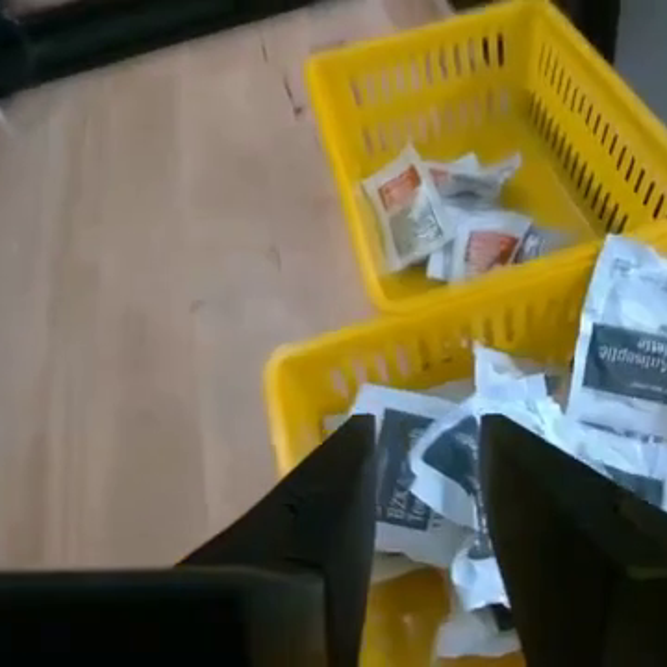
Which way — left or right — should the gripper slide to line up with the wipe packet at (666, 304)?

right

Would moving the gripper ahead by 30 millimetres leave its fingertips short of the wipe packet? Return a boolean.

true

